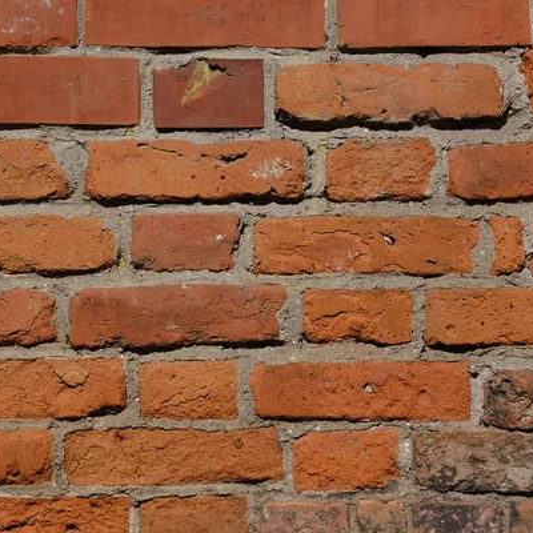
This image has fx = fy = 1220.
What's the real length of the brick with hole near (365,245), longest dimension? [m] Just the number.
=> 0.24
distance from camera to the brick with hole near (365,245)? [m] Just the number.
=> 1.31
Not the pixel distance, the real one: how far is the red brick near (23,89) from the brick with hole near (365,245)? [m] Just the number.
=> 0.40
